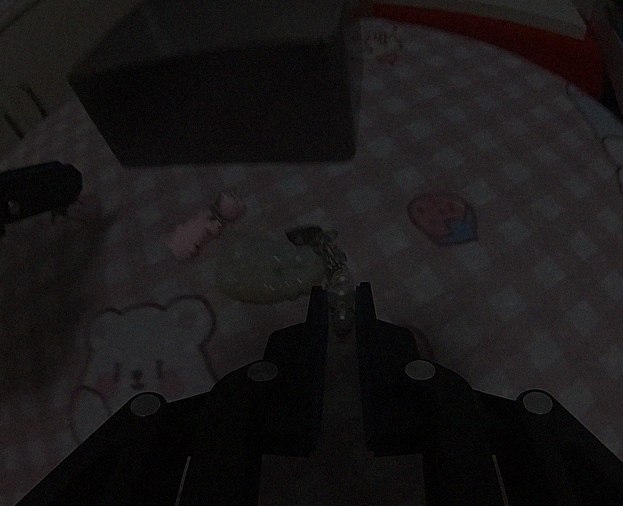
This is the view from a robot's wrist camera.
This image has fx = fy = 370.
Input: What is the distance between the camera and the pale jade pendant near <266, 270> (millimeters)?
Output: 148 millimeters.
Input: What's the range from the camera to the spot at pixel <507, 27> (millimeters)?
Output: 848 millimeters.
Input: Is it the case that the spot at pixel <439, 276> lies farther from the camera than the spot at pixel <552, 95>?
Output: No.
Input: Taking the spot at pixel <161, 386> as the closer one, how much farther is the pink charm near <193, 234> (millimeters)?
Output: 27 millimeters.
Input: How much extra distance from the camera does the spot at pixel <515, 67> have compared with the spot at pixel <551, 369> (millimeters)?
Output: 85 millimeters.
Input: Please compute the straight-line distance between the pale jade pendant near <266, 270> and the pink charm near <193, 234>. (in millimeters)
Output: 42 millimeters.
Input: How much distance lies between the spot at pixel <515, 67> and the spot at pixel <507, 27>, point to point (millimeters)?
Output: 948 millimeters.
